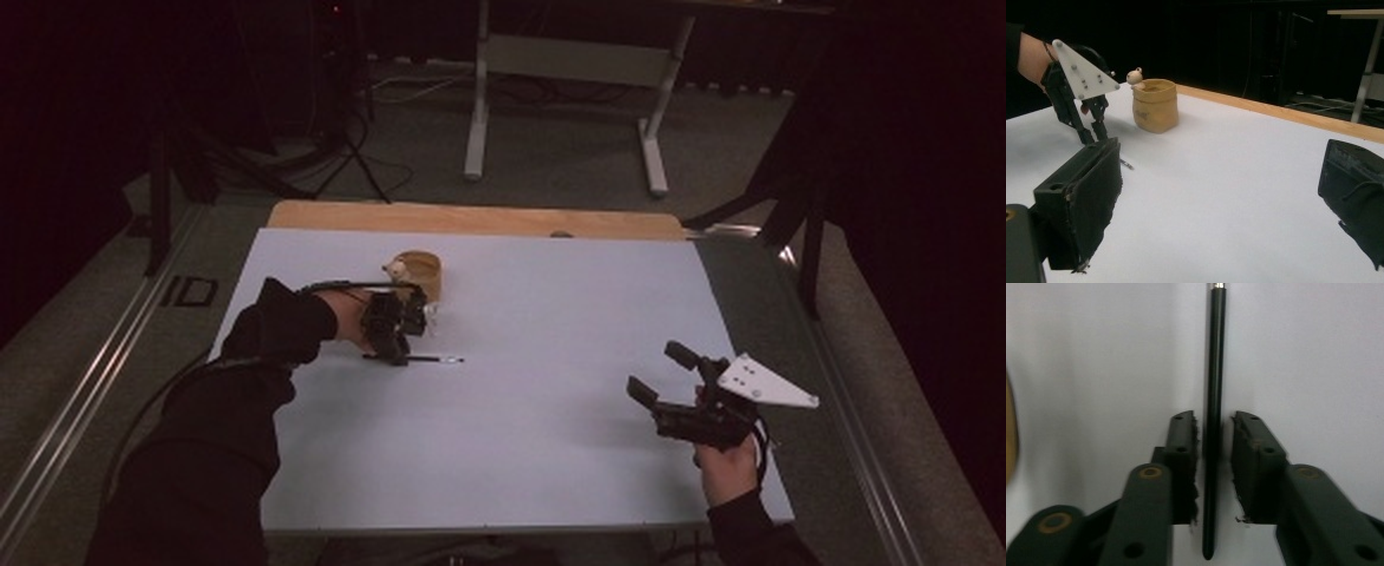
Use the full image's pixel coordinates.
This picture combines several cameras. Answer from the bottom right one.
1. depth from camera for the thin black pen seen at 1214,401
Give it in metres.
0.103 metres
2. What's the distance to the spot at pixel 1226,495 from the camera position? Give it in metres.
0.115 metres
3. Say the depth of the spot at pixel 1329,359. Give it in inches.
4.0 inches
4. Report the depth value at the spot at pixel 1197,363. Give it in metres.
0.104 metres
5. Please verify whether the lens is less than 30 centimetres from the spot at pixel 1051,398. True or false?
true
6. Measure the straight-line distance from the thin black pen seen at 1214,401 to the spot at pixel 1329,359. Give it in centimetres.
4.8 centimetres
